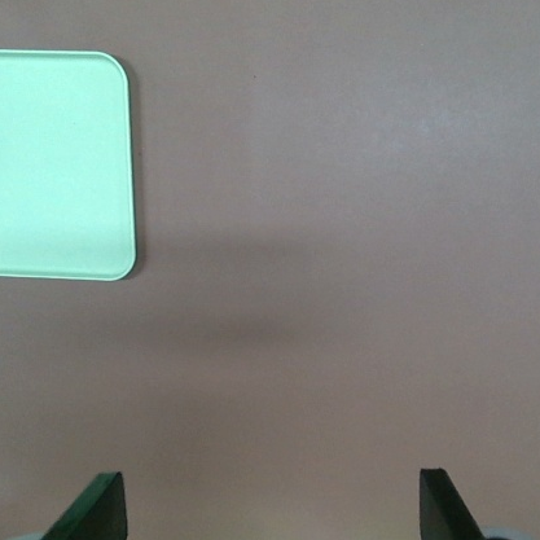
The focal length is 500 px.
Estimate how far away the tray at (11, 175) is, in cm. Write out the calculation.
True size ≈ 26.7 cm
Opposite edges: (11, 51), (11, 275)
Size in pixels = 275 - 51 = 224 px
Depth = focal length * true size / size in pixels = 500 * 26.7 / 224 = 59.6 cm
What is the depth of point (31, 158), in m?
0.602
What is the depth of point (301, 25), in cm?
55.4
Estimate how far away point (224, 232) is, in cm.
61.3
